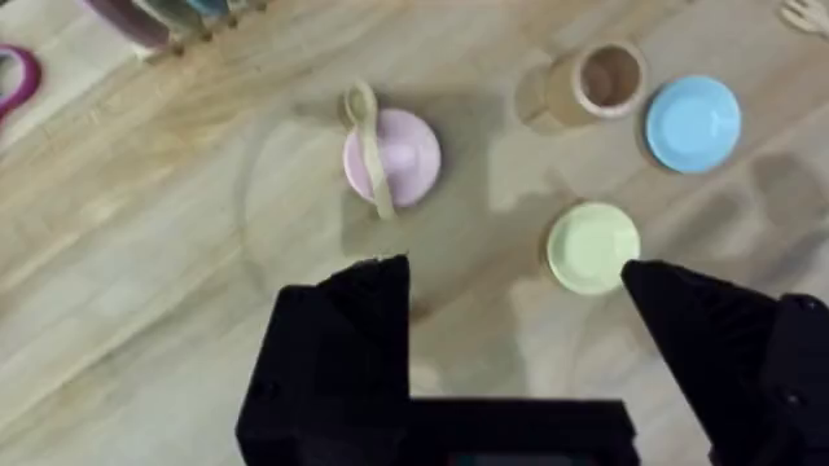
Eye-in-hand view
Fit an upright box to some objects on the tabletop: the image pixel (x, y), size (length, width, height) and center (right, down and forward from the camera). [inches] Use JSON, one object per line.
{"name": "wooden cup", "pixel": [608, 79], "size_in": [2.4, 2.1, 2.4], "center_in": [5.4, -4.4, 14.6]}

